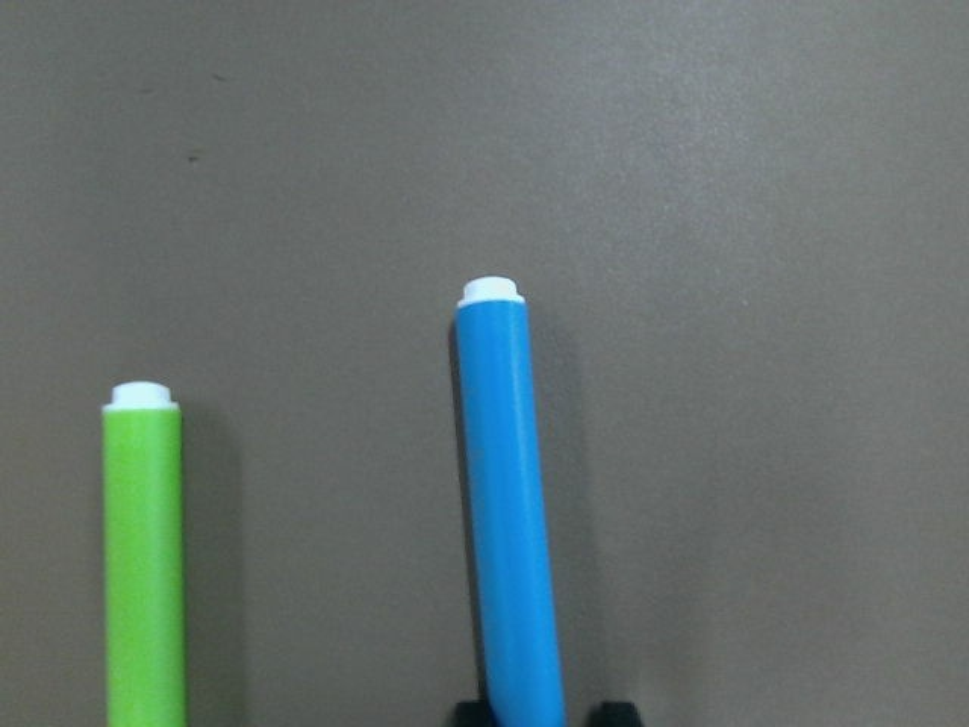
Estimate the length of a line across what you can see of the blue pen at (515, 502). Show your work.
True size ~ 1.5 cm
Edges: (471, 506), (542, 500)
Size in pixels = sqrt((542 - 471)**2 + (506 - 500)**2) = 71 px
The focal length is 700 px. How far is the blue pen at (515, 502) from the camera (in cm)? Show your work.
Depth = focal length * true size / size in pixels = 700 * 1.5 / 71 = 14.8 cm
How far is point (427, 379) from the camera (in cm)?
16.1
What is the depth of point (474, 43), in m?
0.170
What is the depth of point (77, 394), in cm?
16.1
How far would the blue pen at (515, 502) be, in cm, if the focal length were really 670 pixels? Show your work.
Depth = focal length * true size / size in pixels = 670 * 1.5 / 71 = 14.2 cm
